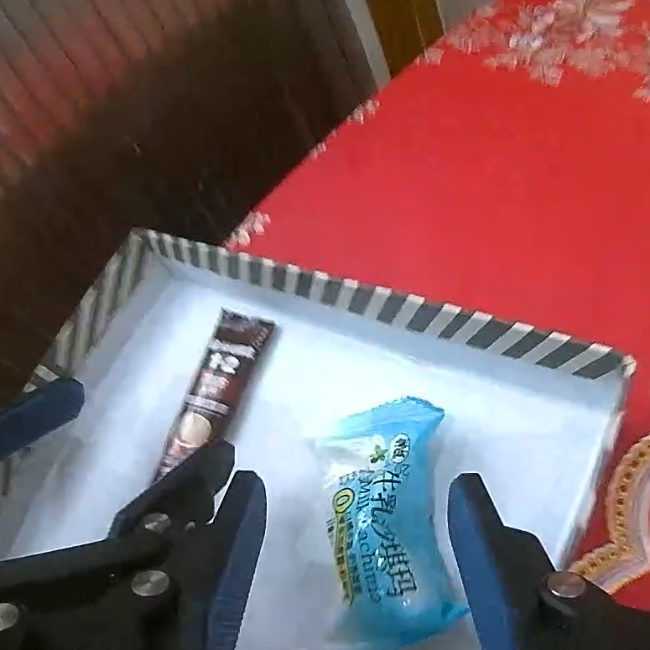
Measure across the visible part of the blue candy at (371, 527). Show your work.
True size ≈ 3.1 cm
Edge pixels: (328, 532), (433, 520)
Size in pixels = √((433 - 328)² + (532 - 520)²) = 106 px
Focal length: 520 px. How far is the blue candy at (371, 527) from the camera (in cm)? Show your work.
Distance = focal length × true size / size in pixels = 520 × 3.1 / 106 = 15.2 cm
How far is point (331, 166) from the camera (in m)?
0.274
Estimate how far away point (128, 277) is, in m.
0.235
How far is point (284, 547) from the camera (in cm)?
17.4
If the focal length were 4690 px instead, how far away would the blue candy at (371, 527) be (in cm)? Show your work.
Distance = focal length × true size / size in pixels = 4690 × 3.1 / 106 = 137.2 cm
